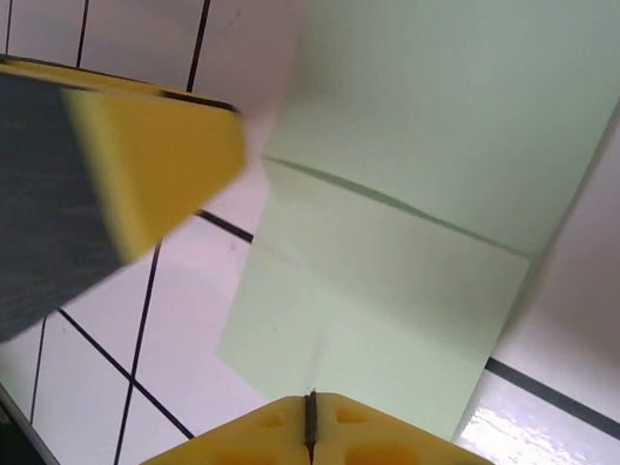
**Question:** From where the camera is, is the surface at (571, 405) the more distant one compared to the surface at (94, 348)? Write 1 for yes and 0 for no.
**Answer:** 0

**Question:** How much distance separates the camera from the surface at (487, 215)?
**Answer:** The surface at (487, 215) sits about 130 millimetres away.

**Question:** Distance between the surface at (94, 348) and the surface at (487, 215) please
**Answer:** About 226 millimetres apart.

